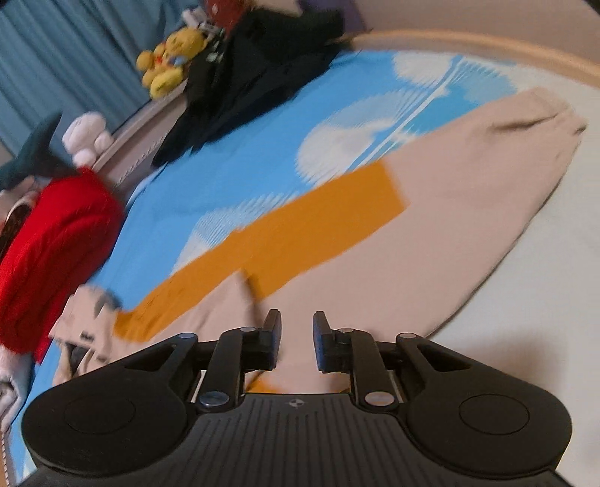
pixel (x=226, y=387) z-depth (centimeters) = 6
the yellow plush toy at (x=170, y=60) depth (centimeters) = 91
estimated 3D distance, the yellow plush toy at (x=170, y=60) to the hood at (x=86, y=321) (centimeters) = 110
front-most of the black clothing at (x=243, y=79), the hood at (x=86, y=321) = hood
